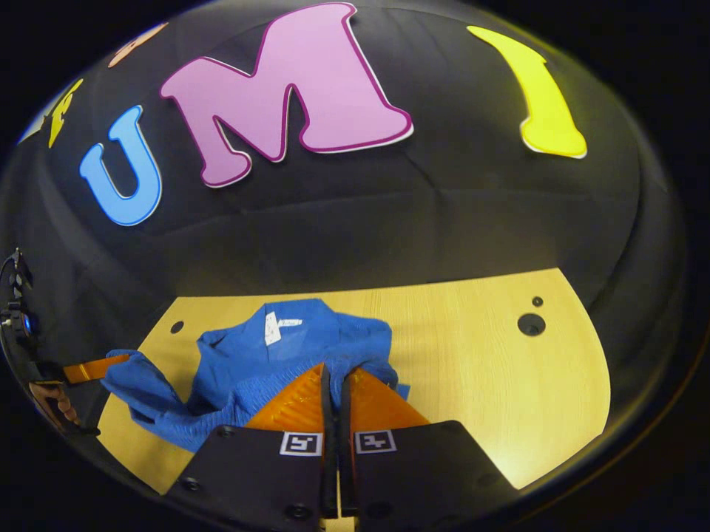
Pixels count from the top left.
How far into the scene is the spot at pixel column 319, row 390, counting from the camera?
Approx. 10.0cm.
Let me know the depth of the spot at pixel column 239, row 304.
Approx. 53.7cm.
Could you estimate how far the garment located at column 300, row 340 is from the camera?
Approx. 40.0cm.
Depth reading at the spot at pixel column 377, row 259?
Approx. 43.2cm.
Find the real distance, not the image one, between the garment located at column 300, row 340 and the spot at pixel column 150, row 158.
Approx. 50.9cm.
Which has the larger depth value, the spot at pixel column 168, row 182 or the spot at pixel column 503, row 388?
The spot at pixel column 168, row 182.
Compute the norm of the vector from the spot at pixel column 168, row 182 to the spot at pixel column 155, row 156.
Approx. 7.2cm.
